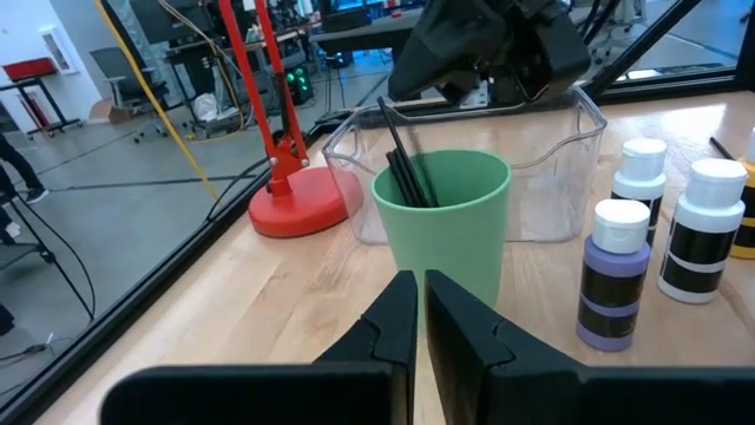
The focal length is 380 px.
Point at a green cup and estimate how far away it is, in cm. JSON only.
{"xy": [442, 218], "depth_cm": 20.7}
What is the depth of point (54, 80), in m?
4.895
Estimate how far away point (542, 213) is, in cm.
33.8
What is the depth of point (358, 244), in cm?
41.6
